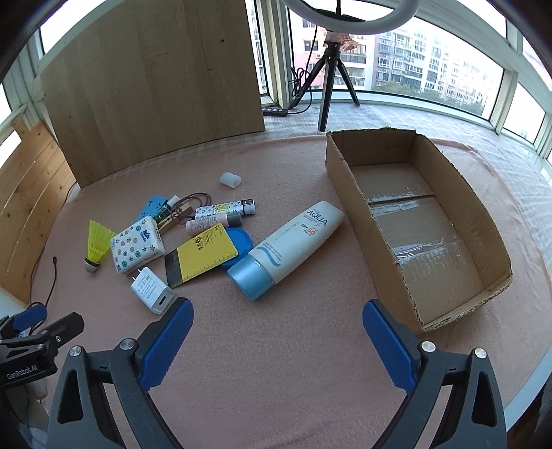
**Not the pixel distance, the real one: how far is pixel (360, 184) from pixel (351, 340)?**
roughly 0.206 m

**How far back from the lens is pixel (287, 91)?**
roughly 0.405 m

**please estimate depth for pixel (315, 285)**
roughly 0.215 m

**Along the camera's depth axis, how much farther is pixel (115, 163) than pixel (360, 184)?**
roughly 0.109 m

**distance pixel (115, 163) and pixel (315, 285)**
roughly 0.525 m

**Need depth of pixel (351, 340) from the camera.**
roughly 0.180 m

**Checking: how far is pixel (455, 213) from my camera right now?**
roughly 0.220 m

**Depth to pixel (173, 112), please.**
roughly 0.335 m

